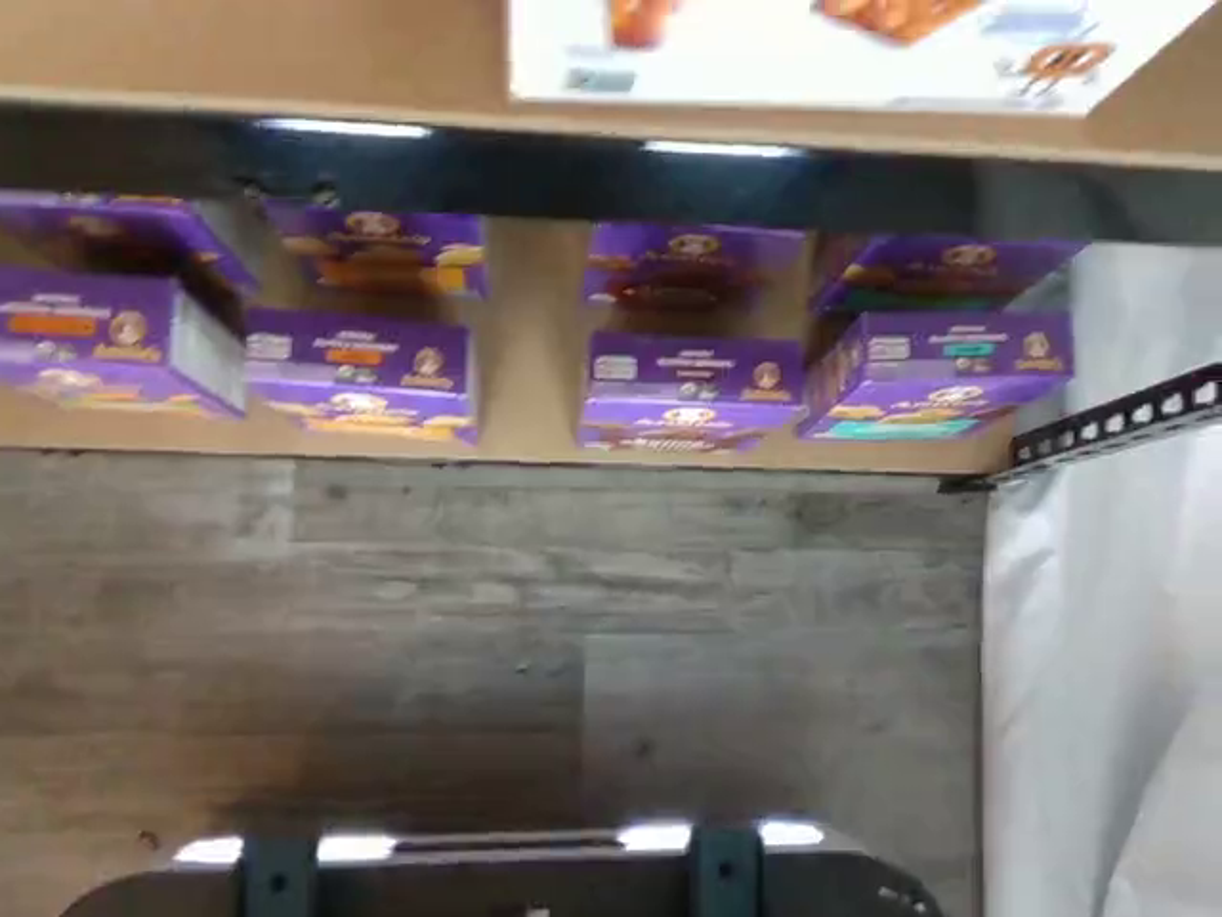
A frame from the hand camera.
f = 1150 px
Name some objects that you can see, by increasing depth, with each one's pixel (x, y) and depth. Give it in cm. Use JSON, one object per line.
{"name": "white snack box", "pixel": [1066, 58], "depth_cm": 25.5}
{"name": "black perforated metal bracket", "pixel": [1188, 402], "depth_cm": 69.9}
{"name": "purple snack box", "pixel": [67, 339], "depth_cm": 70.3}
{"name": "purple snack box", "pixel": [327, 371], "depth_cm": 71.5}
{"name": "purple snack box", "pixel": [669, 394], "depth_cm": 73.0}
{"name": "purple snack box", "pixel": [892, 375], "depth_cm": 74.5}
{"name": "purple snack box", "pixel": [126, 234], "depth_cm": 76.5}
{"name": "purple snack box", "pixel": [361, 251], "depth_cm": 81.8}
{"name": "purple snack box", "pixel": [629, 264], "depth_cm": 82.5}
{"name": "purple snack box", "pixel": [892, 272], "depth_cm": 83.1}
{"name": "white plastic sheet", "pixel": [1102, 606], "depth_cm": 94.3}

